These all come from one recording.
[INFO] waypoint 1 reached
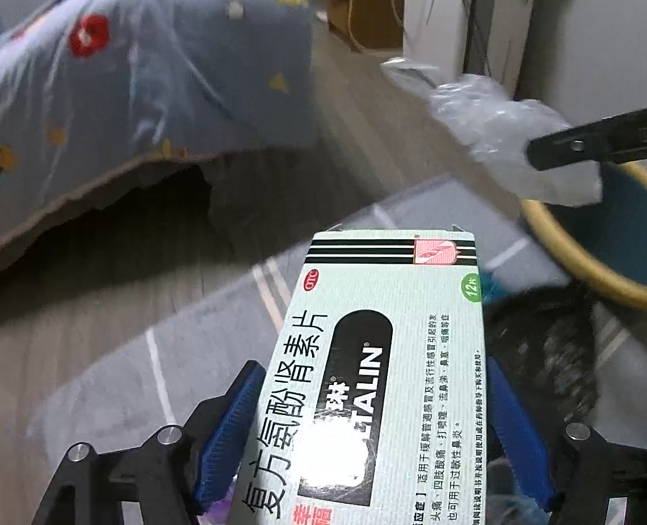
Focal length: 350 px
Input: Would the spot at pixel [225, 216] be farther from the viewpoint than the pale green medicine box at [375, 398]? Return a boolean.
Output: True
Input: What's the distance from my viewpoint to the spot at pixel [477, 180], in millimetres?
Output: 707 millimetres from the camera.
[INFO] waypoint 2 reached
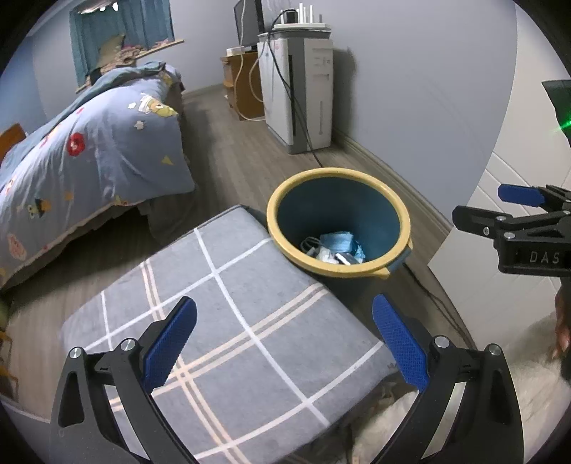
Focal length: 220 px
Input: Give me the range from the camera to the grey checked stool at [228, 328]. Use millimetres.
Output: 287 millimetres from the camera.
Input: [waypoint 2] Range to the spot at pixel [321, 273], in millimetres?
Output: About 308 millimetres from the camera.
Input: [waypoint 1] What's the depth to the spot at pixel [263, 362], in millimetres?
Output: Depth: 263 millimetres.
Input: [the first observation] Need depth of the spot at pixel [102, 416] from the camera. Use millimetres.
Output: Roughly 241 millimetres.
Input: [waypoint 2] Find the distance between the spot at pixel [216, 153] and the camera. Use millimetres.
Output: Around 1085 millimetres.
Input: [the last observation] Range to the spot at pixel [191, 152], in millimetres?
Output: Depth: 1125 millimetres.
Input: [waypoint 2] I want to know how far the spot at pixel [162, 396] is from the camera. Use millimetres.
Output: Roughly 214 millimetres.
